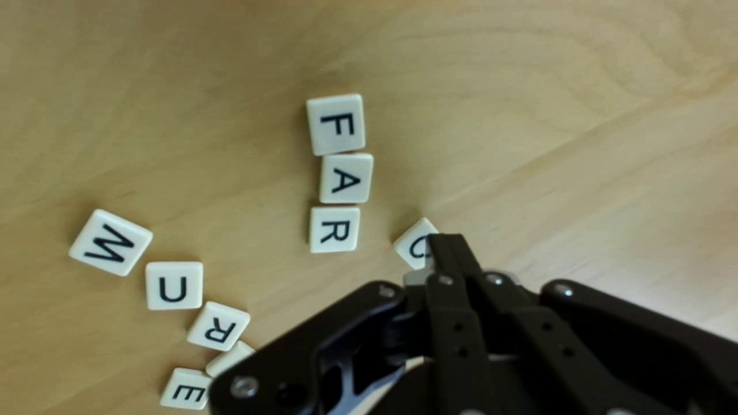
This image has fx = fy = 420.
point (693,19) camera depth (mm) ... 172
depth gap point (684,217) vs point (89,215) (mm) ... 95
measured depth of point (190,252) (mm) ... 151
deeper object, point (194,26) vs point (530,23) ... point (530,23)
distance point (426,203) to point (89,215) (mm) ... 119
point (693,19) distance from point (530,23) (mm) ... 77
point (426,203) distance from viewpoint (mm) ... 173
